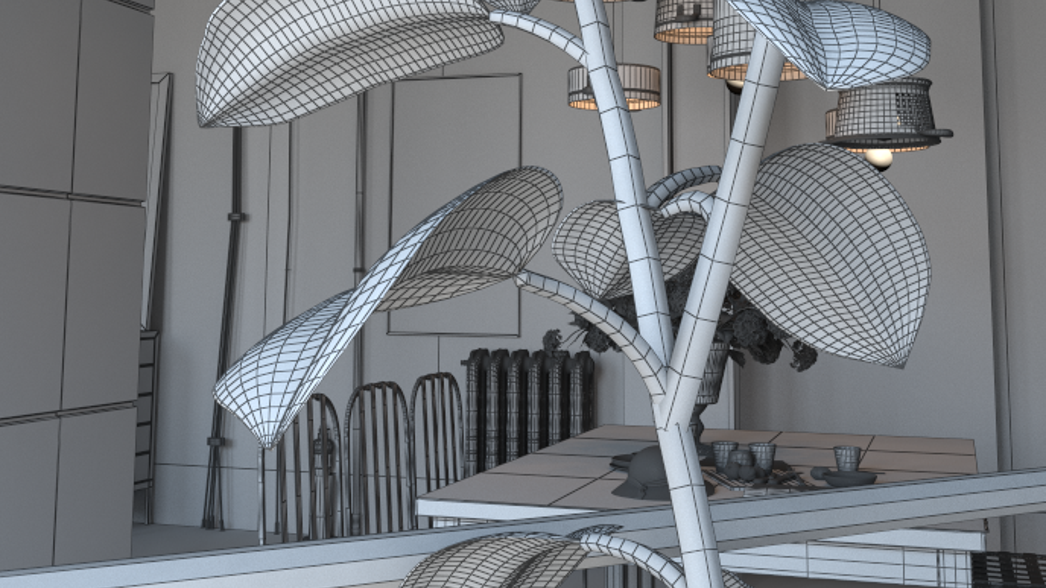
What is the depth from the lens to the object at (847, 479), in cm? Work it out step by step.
Edges: (818, 477), (877, 478)
Physical size parallel to the image plane ≈ 14.6 cm
Size in pixels = √((877 - 818)² + (478 - 477)²) = 59 px
Focal length ≈ 1350 px
Distance = focal length × physical size / size in pixels = 1350 × 14.6 / 59 = 334.1 cm
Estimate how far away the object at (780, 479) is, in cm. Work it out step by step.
Edges: (707, 481), (811, 482)
Physical size parallel to the image plane ≈ 26.2 cm
Size in pixels = √((811 - 707)² + (482 - 481)²) = 104 px
Distance = focal length × physical size / size in pixels = 1350 × 26.2 / 104 = 340.1 cm
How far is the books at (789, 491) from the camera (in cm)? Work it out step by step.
Edges: (741, 492), (827, 491)
Physical size parallel to the image plane ≈ 19.8 cm
Size in pixels = √((827 - 741)² + (492 - 491)²) = 86 px
Distance = focal length × physical size / size in pixels = 1350 × 19.8 / 86 = 310.8 cm
